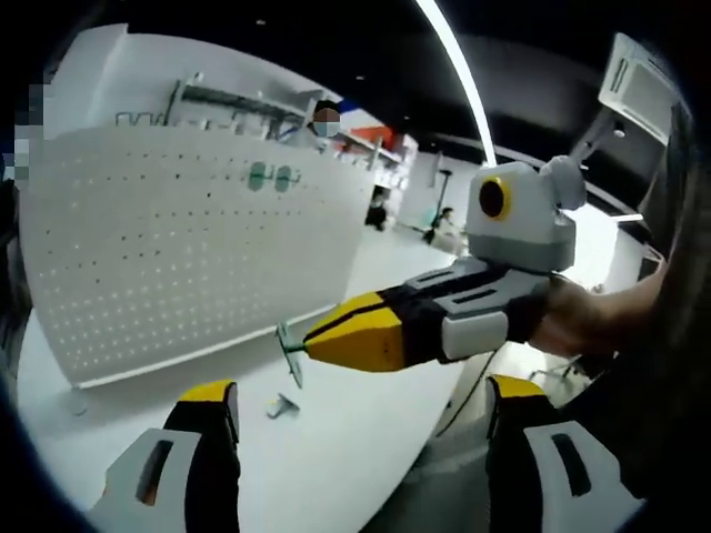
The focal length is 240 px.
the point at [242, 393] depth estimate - 31.0 cm
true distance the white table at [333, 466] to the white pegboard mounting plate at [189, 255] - 36.0 cm
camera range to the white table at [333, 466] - 23.7 cm
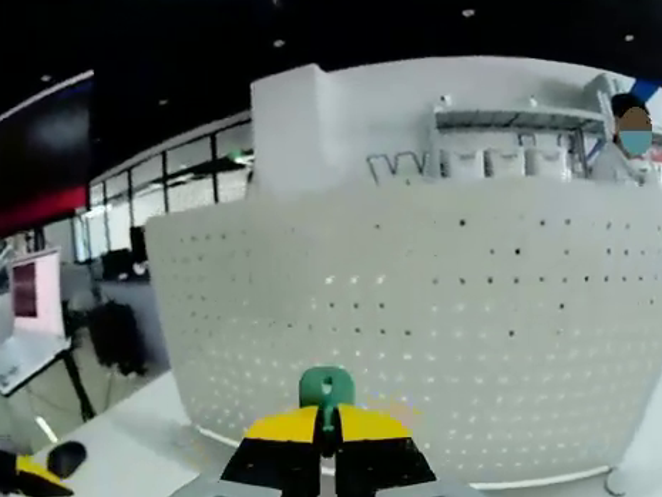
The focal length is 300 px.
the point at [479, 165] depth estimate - 184.7 cm
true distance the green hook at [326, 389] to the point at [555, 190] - 24.9 cm
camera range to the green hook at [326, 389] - 12.0 cm
